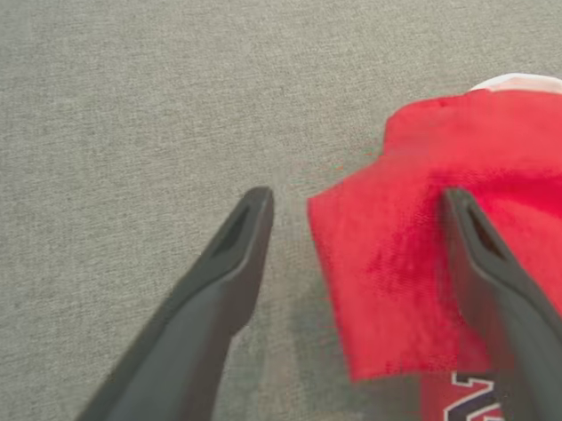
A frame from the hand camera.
pixel 197,40 or pixel 488,258 in front: pixel 488,258
sensor-to-pixel 100,288 distance: 19 centimeters
pixel 244,292 camera depth: 9 centimeters
pixel 438,43 vs pixel 76,349 farther: pixel 438,43
depth to pixel 301,361: 18 centimeters
